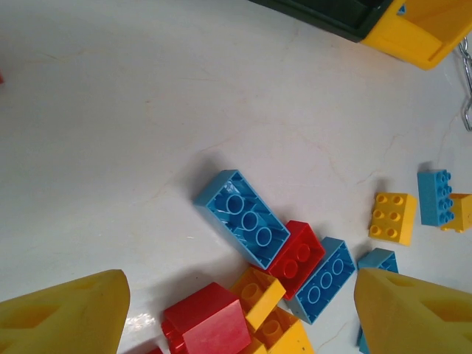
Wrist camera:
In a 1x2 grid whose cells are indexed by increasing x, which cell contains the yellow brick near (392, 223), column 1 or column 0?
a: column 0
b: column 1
b
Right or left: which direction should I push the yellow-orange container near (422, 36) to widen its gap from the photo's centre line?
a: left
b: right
b
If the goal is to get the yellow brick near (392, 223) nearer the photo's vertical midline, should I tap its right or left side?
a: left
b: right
b
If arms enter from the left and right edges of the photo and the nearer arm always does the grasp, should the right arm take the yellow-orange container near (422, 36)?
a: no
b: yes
b
